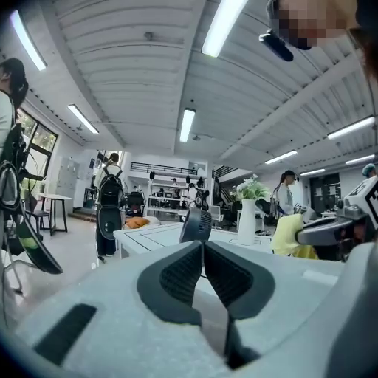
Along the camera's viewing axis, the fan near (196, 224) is 332 mm out.
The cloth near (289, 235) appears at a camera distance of 140 mm.
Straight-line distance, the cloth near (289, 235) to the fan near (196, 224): 244 mm.
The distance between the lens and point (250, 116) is 1932 mm.
